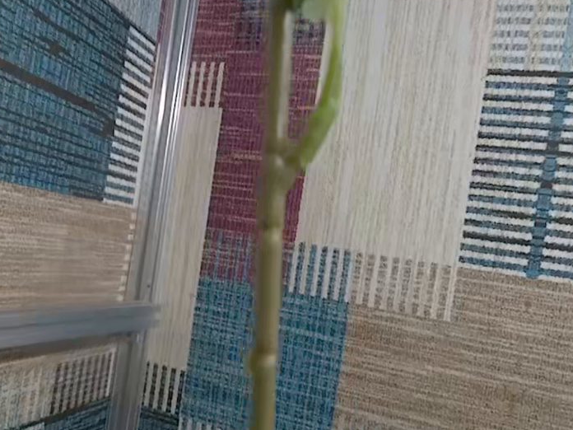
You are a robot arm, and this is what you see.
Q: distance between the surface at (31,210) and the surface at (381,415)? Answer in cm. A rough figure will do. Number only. 47
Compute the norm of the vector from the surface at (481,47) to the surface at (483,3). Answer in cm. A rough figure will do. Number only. 5
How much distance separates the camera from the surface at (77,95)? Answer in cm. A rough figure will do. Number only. 63
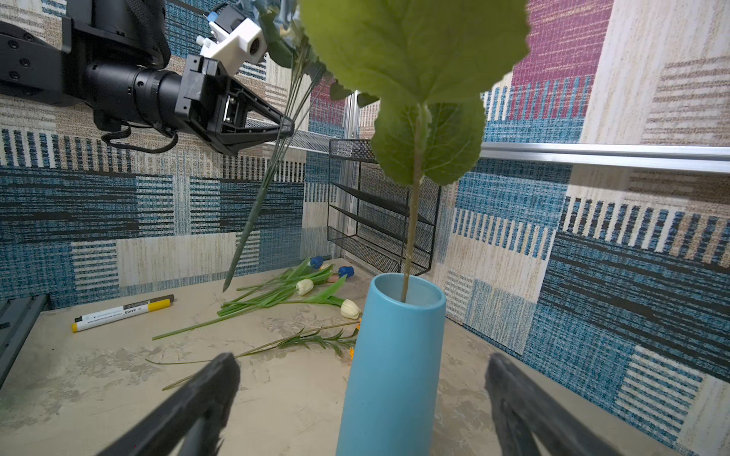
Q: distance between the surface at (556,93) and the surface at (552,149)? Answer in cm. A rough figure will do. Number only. 11
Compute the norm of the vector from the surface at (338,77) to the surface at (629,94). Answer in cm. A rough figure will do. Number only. 54
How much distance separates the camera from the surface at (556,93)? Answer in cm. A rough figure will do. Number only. 47
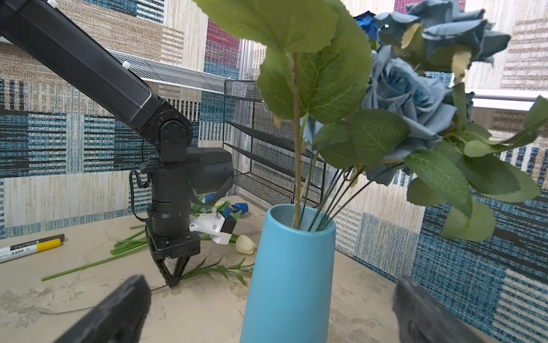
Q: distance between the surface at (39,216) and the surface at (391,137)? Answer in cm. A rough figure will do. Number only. 80
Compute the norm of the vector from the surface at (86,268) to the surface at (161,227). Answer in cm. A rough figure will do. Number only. 22
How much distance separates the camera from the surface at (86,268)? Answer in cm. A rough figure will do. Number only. 48
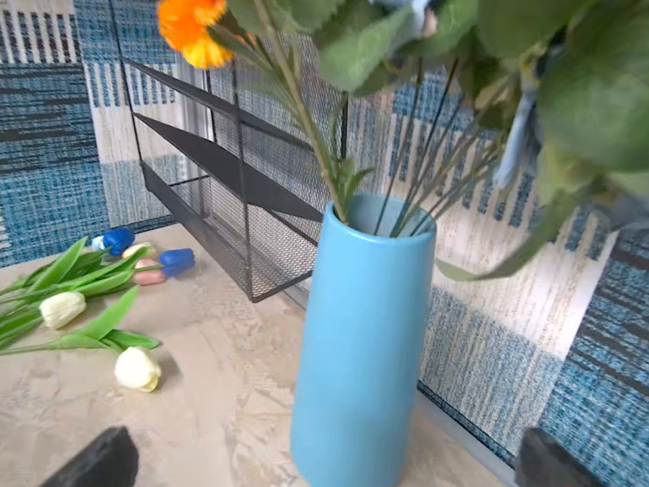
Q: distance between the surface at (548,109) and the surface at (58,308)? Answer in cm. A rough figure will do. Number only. 50
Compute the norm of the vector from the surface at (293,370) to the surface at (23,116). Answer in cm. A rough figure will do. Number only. 51
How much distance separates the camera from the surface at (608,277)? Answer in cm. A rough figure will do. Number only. 29
